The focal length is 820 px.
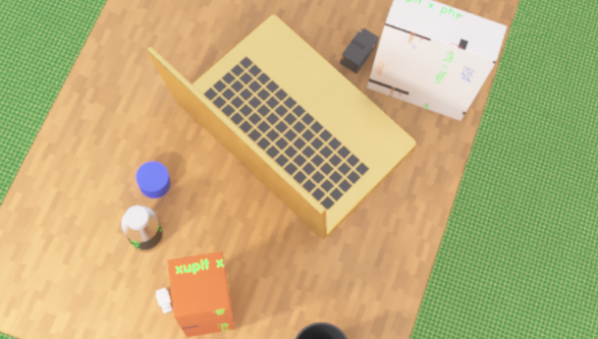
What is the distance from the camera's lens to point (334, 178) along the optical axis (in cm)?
122.6

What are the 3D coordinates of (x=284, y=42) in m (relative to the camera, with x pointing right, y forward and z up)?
(-0.023, 1.298, 0.199)

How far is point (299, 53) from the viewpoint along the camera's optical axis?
4.242ft

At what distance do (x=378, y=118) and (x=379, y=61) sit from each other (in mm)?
101

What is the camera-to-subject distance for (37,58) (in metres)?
2.14

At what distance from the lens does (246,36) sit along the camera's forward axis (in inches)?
51.12

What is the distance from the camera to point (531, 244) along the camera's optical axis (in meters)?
2.03

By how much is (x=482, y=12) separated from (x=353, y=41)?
23.6 centimetres

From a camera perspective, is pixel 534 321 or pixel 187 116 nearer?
pixel 187 116

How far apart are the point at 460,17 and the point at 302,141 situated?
0.30 m

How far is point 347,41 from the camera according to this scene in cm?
131.7

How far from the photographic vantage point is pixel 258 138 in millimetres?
1242

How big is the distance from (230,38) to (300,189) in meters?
0.39

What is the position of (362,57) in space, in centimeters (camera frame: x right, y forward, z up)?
(9.9, 127.4, 17.4)

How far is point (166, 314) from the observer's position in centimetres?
116.0

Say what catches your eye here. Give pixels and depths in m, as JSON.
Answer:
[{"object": "cylinder", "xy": [153, 180], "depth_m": 1.191}, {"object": "box", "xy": [200, 294], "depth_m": 0.990}]
